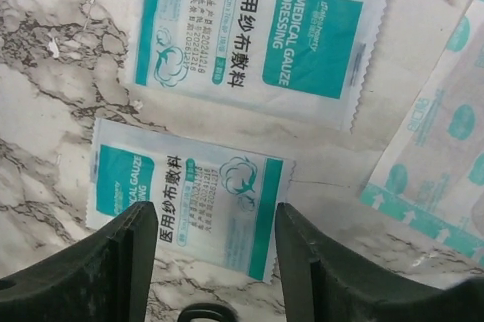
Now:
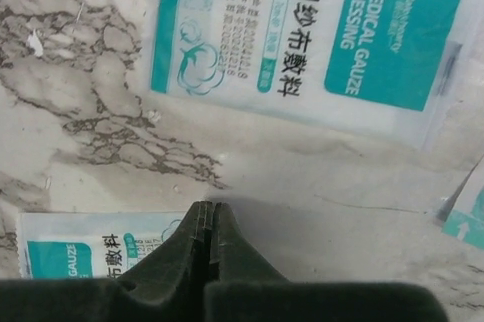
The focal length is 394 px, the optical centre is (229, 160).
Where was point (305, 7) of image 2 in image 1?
[246, 17]
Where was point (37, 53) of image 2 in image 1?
[54, 55]
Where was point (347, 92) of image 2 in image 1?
[280, 83]
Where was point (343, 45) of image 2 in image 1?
[274, 45]
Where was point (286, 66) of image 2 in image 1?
[233, 63]
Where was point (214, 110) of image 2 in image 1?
[182, 99]
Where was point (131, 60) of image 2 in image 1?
[122, 60]
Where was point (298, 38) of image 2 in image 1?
[241, 41]
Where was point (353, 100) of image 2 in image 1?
[285, 90]
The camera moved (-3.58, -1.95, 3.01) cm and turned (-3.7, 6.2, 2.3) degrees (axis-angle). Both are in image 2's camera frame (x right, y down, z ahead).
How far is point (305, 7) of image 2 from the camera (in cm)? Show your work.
Match in image 1: (246, 17)
Lens distortion: small
Without the rotation = (246, 17) rotated by (3.7, -6.2, -2.3) degrees = (197, -13)
Parallax in x = 197 - 305 = -108 px
Pixels from centre = 197 - 229 = -32 px
Depth = (focal length * move right - pixels from centre * move ahead) / parallax = (394 * (-3.58) - (-32) * 3.01) / (-108) = (-1410.52 - (-96.32)) / (-108) = -1314.2 / (-108) = 12.2 cm
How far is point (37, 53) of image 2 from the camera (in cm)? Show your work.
Match in image 1: (54, 55)
Lens distortion: small
Without the rotation = (54, 55) rotated by (3.7, -6.2, -2.3) degrees = (-9, 29)
Parallax in x = -9 - 37 = -46 px
Pixels from centre = -9 - 229 = -238 px
Depth = (focal length * move right - pixels from centre * move ahead) / parallax = (394 * (-3.58) - (-238) * 3.01) / (-46) = (-1410.52 - (-716.38)) / (-46) = -694.14 / (-46) = 15.1 cm
